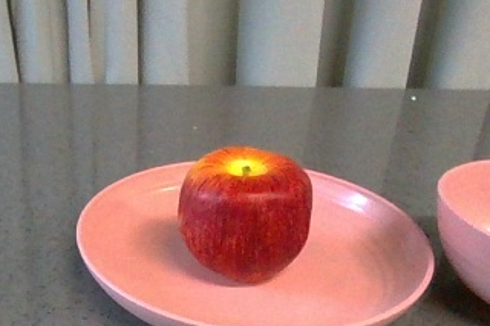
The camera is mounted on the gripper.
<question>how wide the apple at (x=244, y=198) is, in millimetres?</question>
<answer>67 mm</answer>
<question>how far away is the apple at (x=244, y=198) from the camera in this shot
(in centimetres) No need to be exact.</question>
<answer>30 cm</answer>
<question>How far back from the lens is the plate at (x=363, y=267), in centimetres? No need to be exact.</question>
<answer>35 cm</answer>
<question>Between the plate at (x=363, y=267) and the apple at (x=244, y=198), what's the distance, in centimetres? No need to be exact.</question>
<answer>10 cm</answer>
